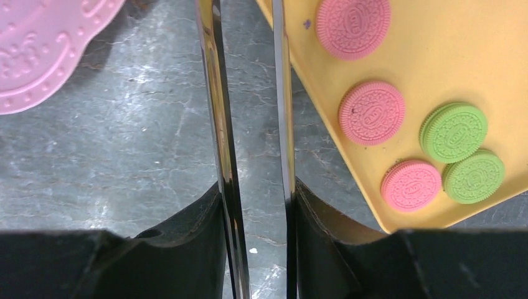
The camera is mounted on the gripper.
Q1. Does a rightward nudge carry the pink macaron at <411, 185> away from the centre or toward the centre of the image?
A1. away from the centre

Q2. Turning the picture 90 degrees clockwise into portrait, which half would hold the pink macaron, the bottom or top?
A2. bottom

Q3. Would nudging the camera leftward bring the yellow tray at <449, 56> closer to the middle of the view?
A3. no

